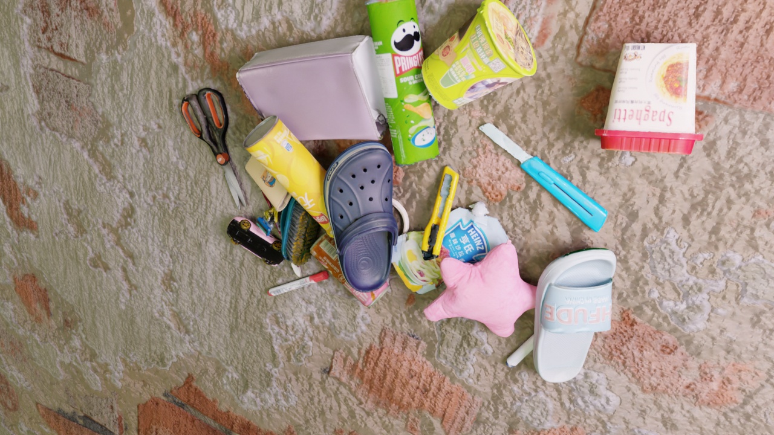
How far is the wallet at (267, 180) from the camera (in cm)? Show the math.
Edge pixels: (248, 160), (286, 206)
Actual size across the line of sight ≈ 10.2 cm
Apparent size = √((286 − 248)² + (206 − 160)²) = 60 px
Focal length ≈ 550 px
Depth = focal length × actual size / apparent size = 550 × 10.2 / 60 = 93.5 cm
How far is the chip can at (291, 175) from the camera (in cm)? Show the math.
Edge pixels: (243, 143), (334, 237)
Actual size across the line of sight ≈ 20.8 cm
Apparent size = √((334 − 243)² + (237 − 143)²) = 131 px
Depth = focal length × actual size / apparent size = 550 × 20.8 / 131 = 87.3 cm
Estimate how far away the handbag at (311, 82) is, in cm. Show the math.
Edge pixels: (238, 82), (380, 82)
Actual size across the line of sight ≈ 21.7 cm
Apparent size = 380 − 238 = 142 px
Depth = focal length × actual size / apparent size = 550 × 21.7 / 142 = 84.0 cm
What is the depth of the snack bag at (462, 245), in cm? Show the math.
Edge pixels: (399, 277), (495, 217)
Actual size across the line of sight ≈ 18.1 cm
Apparent size = √((495 − 399)² + (277 − 217)²) = 113 px
Depth = focal length × actual size / apparent size = 550 × 18.1 / 113 = 88.1 cm
